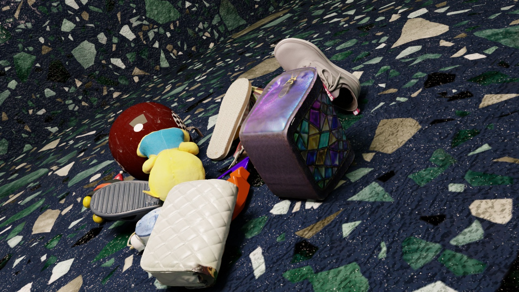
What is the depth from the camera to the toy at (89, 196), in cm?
100.1
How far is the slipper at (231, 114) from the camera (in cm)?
107.7
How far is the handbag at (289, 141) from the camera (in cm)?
73.1
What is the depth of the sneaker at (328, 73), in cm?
92.2
